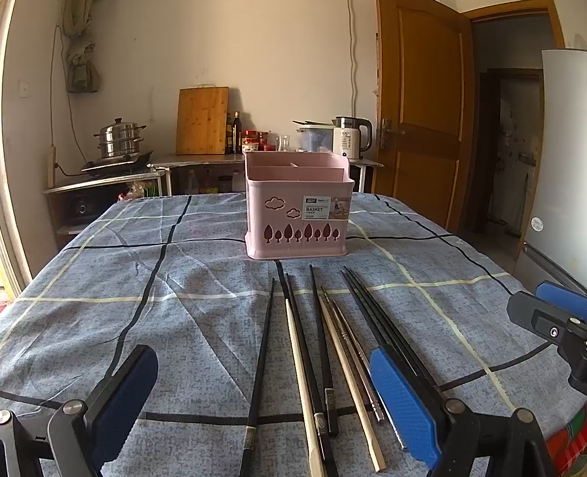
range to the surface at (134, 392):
7.4 centimeters
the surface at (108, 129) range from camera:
120.6 centimeters
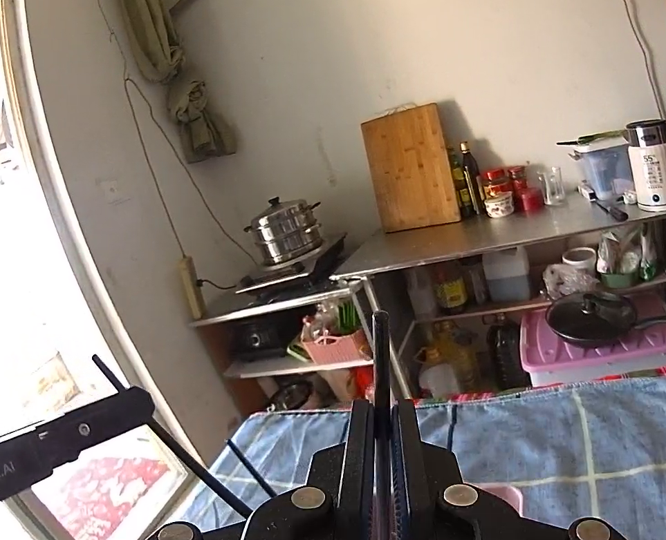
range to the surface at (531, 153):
137.6 centimeters
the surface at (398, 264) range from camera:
124.0 centimeters
